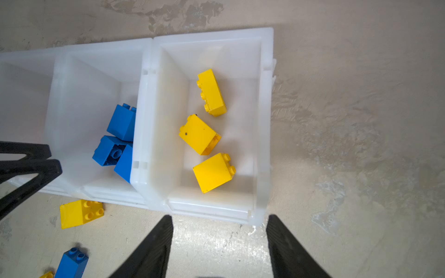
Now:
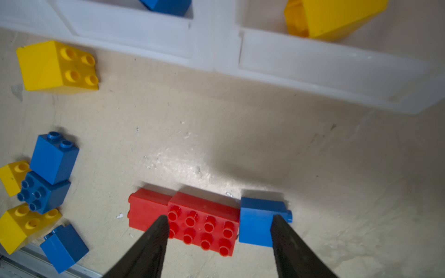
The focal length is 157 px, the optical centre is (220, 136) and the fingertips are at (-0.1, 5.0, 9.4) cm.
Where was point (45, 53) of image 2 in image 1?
[75, 206]
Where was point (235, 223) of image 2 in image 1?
out of view
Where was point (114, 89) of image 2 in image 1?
[113, 214]
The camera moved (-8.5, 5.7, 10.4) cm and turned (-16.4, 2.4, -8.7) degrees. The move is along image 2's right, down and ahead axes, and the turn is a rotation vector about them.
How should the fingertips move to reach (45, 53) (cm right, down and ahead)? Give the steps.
Match in image 1: (75, 206)
Lens distortion: small, but non-square pixels can throw off triangulation
Depth by eye ≈ 12.3 cm
Right of the camera ≈ -13.8 cm
Down from the camera ≈ -6.2 cm
From the fingertips = (right, down, depth) - fingertips = (-13.8, -6.2, 12.3) - (-0.1, 5.0, 9.4) = (-13.7, -11.2, 2.9) cm
Would closing now pinch that exact spot? no
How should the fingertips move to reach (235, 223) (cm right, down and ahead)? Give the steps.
Match in image 1: out of view, so can't triangulate
Depth by eye ≈ 13.2 cm
Right of the camera ≈ 1.3 cm
Down from the camera ≈ 6.9 cm
From the fingertips = (right, down, depth) - fingertips = (1.3, 6.9, 13.2) - (-0.1, 5.0, 9.4) = (1.4, 1.9, 3.8) cm
Would closing now pinch that exact spot? no
